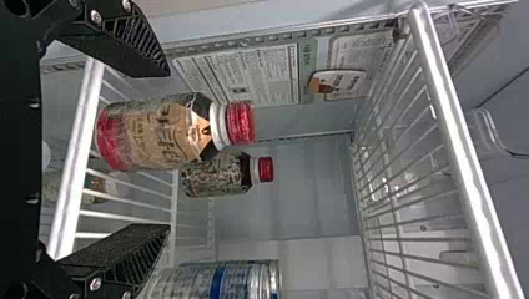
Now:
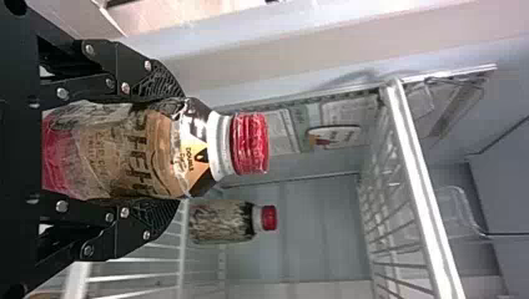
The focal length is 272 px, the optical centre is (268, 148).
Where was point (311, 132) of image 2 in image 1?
[316, 75]
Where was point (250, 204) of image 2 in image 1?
[246, 155]
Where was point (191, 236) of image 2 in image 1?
[183, 186]
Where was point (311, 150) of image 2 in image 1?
[311, 100]
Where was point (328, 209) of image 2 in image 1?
[320, 169]
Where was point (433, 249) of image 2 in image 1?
[463, 165]
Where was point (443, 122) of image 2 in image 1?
hidden
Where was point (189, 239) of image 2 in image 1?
[180, 190]
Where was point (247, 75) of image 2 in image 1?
out of view
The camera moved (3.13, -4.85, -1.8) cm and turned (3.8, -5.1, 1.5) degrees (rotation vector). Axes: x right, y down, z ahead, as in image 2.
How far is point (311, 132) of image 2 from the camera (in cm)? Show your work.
Same point in image 1: (316, 75)
Lens distortion: small
With the camera's turn undone = (316, 75) rotated by (-3.8, 5.1, -1.5) degrees = (339, 91)
Parallax in y = 91 - 132 = -41 px
Pixels from centre = 91 - 148 = -57 px
Depth = (focal length * move down - pixels from centre * move ahead) / parallax = (272 * (-4.85) - (-57) * (-1.8)) / (-41) = (-1319.2 - 102.6) / (-41) = -1421.8 / (-41) = 34.7 cm
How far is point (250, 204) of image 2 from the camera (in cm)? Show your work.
Same point in image 1: (246, 155)
Lens distortion: small
With the camera's turn undone = (246, 155) rotated by (-3.8, 5.1, -1.5) degrees = (271, 173)
Parallax in y = 173 - 204 = -31 px
Pixels from centre = 173 - 148 = 25 px
Depth = (focal length * move down - pixels from centre * move ahead) / parallax = (272 * (-4.85) - 25 * (-1.8)) / (-31) = (-1319.2 - (-45)) / (-31) = -1274.2 / (-31) = 41.1 cm
